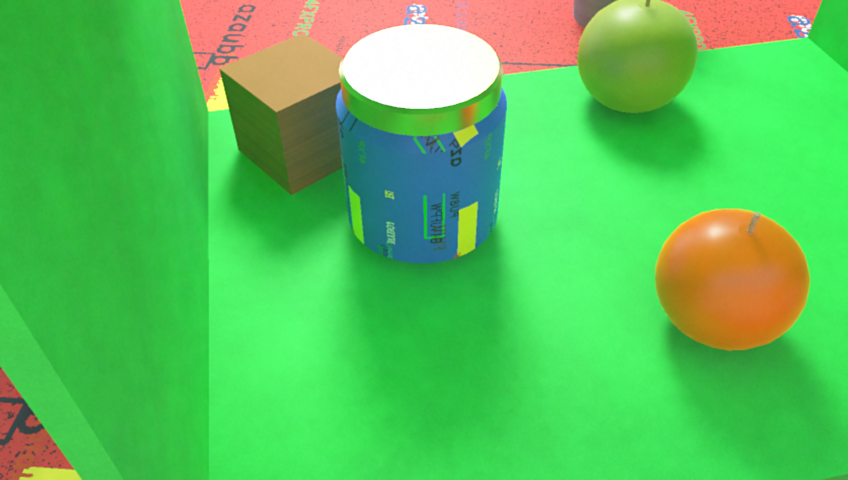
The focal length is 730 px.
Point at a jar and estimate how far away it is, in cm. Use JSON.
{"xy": [421, 141], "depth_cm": 31.6}
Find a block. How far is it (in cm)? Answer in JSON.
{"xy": [287, 110], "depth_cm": 37.6}
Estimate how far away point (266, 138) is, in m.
0.399
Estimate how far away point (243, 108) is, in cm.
40.3
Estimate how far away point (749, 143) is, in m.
0.442
